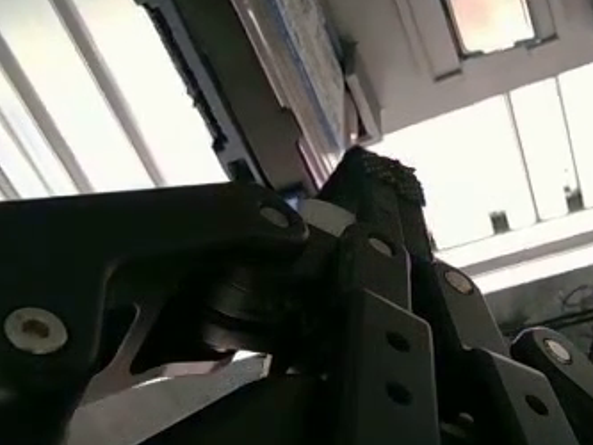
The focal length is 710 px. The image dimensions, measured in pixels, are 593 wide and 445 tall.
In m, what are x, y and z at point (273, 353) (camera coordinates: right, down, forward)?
(-0.004, 0.021, 0.112)

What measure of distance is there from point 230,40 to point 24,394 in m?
0.12

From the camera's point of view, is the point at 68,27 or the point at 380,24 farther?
the point at 68,27

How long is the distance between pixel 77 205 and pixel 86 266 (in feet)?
0.04

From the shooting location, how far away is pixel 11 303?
0.07 metres

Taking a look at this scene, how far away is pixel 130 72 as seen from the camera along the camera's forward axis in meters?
0.34

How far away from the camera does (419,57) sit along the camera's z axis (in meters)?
0.31

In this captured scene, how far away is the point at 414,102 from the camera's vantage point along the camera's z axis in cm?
33.2

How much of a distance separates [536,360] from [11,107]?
12.41 inches

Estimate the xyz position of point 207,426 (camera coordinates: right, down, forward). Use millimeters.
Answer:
(-10, 22, 76)

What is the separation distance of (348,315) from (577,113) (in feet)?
0.94

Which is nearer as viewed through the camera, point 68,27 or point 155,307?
point 155,307

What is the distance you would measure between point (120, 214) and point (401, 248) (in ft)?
0.17

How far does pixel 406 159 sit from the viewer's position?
0.36m

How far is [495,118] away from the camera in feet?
1.13

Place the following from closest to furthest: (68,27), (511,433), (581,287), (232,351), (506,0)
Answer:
(511,433)
(232,351)
(506,0)
(68,27)
(581,287)

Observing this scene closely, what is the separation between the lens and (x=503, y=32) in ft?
0.99

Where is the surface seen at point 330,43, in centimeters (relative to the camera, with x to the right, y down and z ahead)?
(1.4, -7.4, 29.3)

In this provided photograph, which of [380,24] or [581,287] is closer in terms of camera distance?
[380,24]

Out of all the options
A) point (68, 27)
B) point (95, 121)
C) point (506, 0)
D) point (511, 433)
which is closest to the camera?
point (511, 433)

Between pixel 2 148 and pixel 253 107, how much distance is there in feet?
0.77

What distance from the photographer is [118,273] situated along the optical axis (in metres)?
0.09

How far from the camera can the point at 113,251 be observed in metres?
0.09
